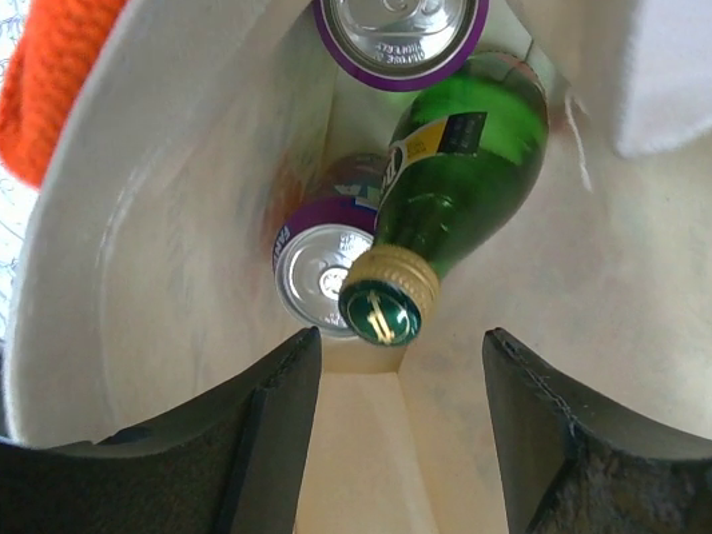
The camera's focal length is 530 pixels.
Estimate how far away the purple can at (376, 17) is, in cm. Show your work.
Real span ≈ 6.0 cm
Edge pixels: (315, 17), (485, 17)
Apparent span = 485 − 315 = 170 px
Depth = focal length × real span ÷ apparent span = 530 × 6.0 ÷ 170 = 18.7 cm
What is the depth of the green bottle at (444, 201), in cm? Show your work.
Real span ≈ 4.8 cm
Edge pixels: (389, 161), (490, 235)
Apparent span = √((490 − 389)² + (235 − 161)²) = 125 px
Depth = focal length × real span ÷ apparent span = 530 × 4.8 ÷ 125 = 20.4 cm
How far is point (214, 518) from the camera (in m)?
0.070
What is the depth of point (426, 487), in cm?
29.2
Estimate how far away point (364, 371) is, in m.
0.358
